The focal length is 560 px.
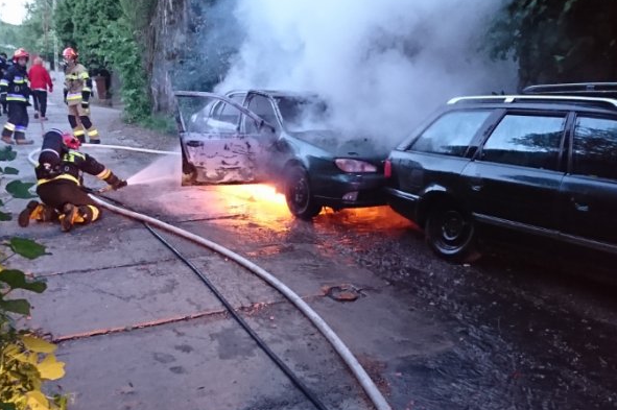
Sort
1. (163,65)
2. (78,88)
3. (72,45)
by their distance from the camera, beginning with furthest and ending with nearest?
(72,45) > (163,65) > (78,88)

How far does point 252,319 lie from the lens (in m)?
4.15

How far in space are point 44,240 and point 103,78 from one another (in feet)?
63.3

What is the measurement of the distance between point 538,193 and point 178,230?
3682mm

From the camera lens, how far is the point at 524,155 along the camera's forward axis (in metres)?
4.57

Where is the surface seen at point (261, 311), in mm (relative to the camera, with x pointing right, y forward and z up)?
(-353, 4285, -793)

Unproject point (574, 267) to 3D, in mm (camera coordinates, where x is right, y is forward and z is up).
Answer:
(1991, 4239, -463)

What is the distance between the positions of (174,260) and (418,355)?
105 inches

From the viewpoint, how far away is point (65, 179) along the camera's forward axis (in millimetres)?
6261

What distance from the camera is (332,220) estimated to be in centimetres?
701

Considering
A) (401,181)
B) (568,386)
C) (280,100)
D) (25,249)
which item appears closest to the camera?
(25,249)

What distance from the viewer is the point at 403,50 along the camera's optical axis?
29.3ft

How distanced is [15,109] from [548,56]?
1001 cm

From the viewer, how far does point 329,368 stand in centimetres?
350

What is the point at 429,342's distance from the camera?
3.86 metres

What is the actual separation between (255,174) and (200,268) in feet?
9.28

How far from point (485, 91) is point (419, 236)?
12.0 feet

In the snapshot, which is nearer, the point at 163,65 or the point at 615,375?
the point at 615,375

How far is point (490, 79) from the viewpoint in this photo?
8.81 meters

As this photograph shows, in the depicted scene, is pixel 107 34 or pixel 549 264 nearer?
pixel 549 264

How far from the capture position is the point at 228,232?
6389mm

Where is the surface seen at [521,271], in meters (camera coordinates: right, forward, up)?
(1.95, 5.18, -0.60)

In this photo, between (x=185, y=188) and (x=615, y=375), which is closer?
(x=615, y=375)
